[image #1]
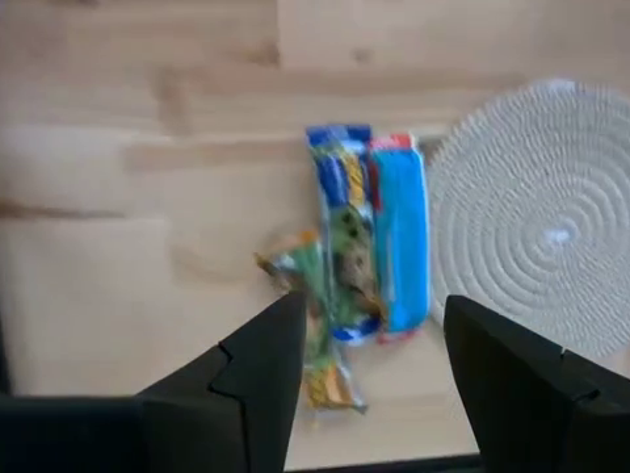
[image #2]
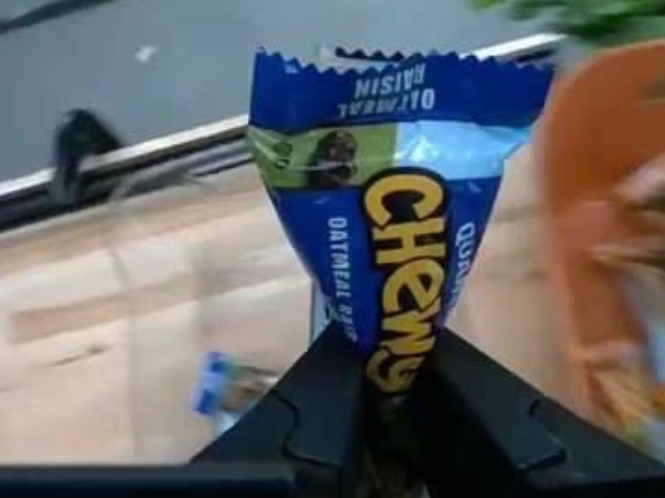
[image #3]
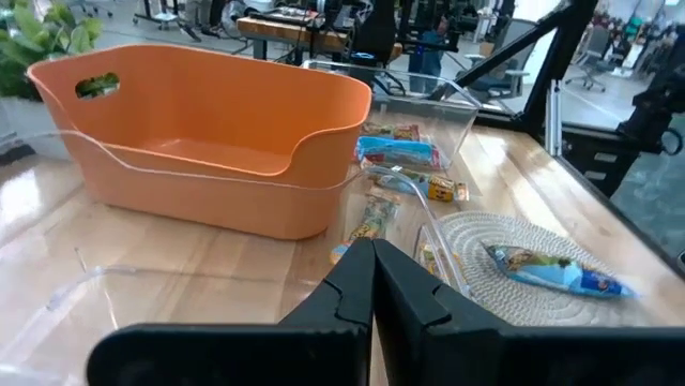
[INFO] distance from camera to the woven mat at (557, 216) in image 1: 11.3in
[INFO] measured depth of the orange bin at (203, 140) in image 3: 18.0in
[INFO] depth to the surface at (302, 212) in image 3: 11.6in
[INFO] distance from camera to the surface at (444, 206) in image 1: 10.9in
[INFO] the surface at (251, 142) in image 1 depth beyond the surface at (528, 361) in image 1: 8.0in
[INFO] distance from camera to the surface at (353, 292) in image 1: 10.5in
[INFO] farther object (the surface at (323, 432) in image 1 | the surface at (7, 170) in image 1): The surface at (323, 432) in image 1
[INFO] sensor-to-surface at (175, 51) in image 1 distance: 10.1in
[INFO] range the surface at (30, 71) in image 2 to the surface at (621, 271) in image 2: 62.8in
